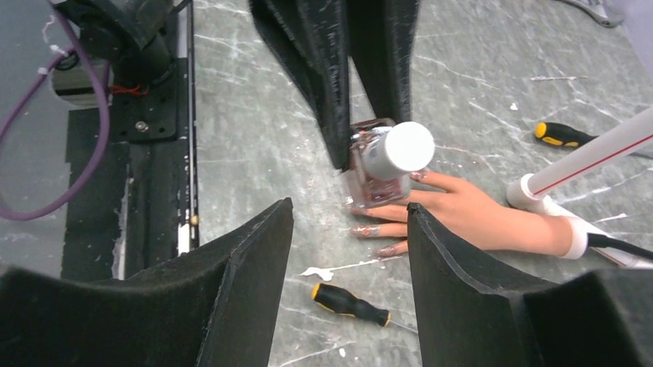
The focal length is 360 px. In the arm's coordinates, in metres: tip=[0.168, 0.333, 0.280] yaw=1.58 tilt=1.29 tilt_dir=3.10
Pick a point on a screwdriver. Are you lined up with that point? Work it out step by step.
Screwdriver: at (334, 297)
Spot straight below the gripper: (319, 281)
Gap right in the image: about 0.014 m
Gap up in the image: about -0.018 m
Image right, in the arm's axes = (cos(yaw), sin(yaw)) = (cos(1.58), sin(1.58)) = (-0.009, 1.000)
Image up, in the arm's axes = (-sin(yaw), cos(yaw)) = (-1.000, -0.009)
Move = gap right * image right + gap up * image up = 0.014 * (-0.009, 1.000) + (-0.018) * (-1.000, -0.009) = (0.018, 0.014) m
New position = tip + move = (0.168, 0.333) + (0.018, 0.014) = (0.186, 0.347) m
Length of the move = sqrt(0.018^2 + 0.014^2) = 0.023 m
Lined up (within 0.02 m)? 0.023 >= 0.02, so no
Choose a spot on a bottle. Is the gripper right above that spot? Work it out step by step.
Bottle: at (391, 148)
Spot straight below the gripper: (319, 281)
Gap right in the image: about 0.008 m
Gap up in the image: about 0.006 m
Image right, in the arm's axes = (cos(yaw), sin(yaw)) = (cos(1.58), sin(1.58)) = (-0.009, 1.000)
Image up, in the arm's axes = (-sin(yaw), cos(yaw)) = (-1.000, -0.009)
Move = gap right * image right + gap up * image up = 0.008 * (-0.009, 1.000) + 0.006 * (-1.000, -0.009) = (-0.006, 0.008) m
New position = tip + move = (0.168, 0.333) + (-0.006, 0.008) = (0.162, 0.341) m
Length of the move = sqrt((-0.006)^2 + 0.008^2) = 0.010 m
Lined up (within 0.02 m)? 0.010 < 0.02, so yes
